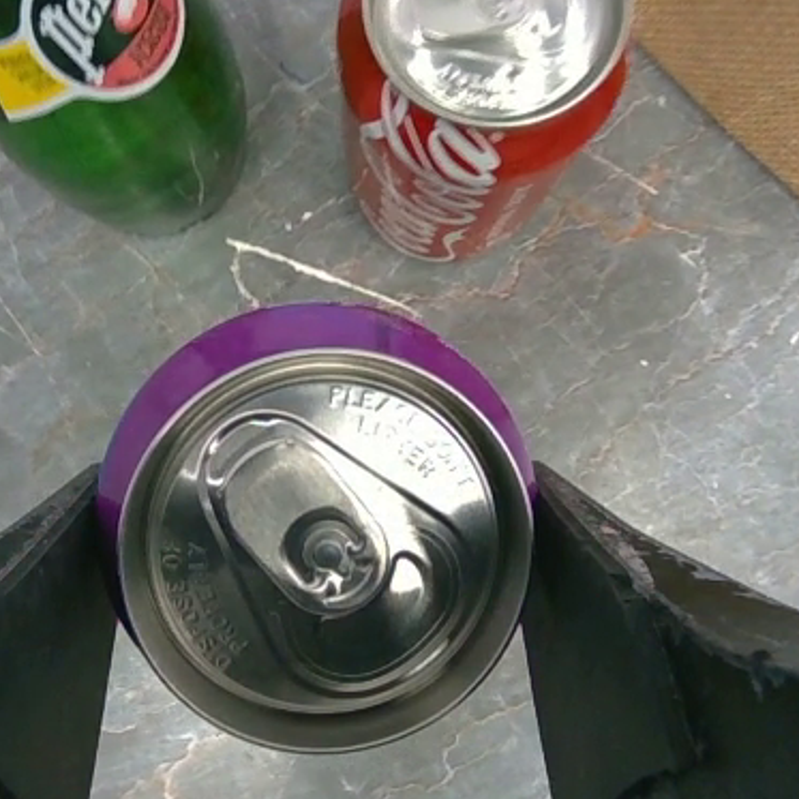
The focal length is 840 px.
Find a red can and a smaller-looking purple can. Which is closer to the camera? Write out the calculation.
Red can: at (485, 9), depth ≈ 16.7 cm
Smaller-looking purple can: at (313, 487), depth ≈ 10.5 cm
Depths: 10.5 < 16.7
Closer to the camera: smaller-looking purple can
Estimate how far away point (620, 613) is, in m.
0.089
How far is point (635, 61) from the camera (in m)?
0.281
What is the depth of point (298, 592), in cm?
10.7
